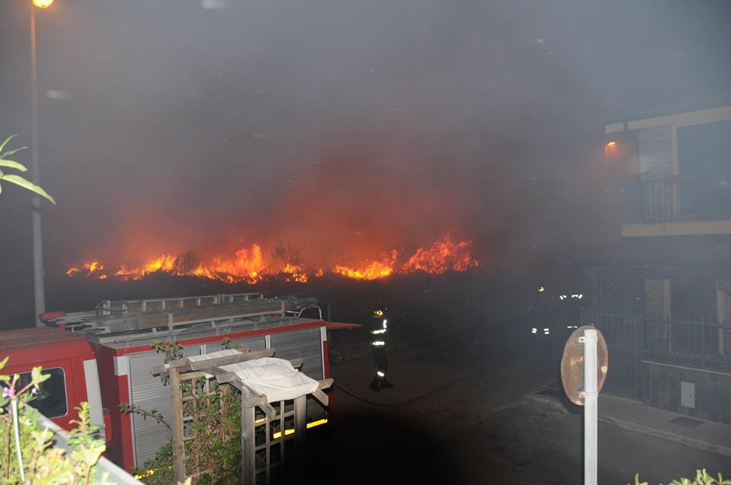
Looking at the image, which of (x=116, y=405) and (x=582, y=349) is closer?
(x=582, y=349)

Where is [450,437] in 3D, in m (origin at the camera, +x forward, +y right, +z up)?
(8.39, 1.55, -3.56)

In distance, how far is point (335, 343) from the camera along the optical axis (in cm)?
1462

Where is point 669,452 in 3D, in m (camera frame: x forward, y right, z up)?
(7.82, 5.17, -3.57)

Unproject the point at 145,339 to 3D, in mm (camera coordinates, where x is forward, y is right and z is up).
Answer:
(6188, -2967, -1302)

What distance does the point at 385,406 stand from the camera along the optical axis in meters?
9.98

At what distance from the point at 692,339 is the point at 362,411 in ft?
22.6

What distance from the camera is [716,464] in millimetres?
7355

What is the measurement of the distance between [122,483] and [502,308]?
73.4ft

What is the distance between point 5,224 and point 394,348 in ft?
51.8

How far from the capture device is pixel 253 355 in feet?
18.0

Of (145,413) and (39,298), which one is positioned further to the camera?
(39,298)

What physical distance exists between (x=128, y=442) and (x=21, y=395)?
13.0ft

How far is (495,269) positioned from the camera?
26.6 m

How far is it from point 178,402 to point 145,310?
7.35 ft

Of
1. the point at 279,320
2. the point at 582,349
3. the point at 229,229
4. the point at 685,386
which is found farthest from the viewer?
the point at 229,229

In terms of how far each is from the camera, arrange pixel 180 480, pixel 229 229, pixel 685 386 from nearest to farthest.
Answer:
pixel 180 480
pixel 685 386
pixel 229 229

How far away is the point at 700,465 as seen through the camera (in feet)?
24.2

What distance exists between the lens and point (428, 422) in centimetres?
912

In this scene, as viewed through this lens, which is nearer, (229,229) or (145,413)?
(145,413)

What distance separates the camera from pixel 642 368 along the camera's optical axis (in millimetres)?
9922

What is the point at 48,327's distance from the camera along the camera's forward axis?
718cm

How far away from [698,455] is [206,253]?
1957 cm
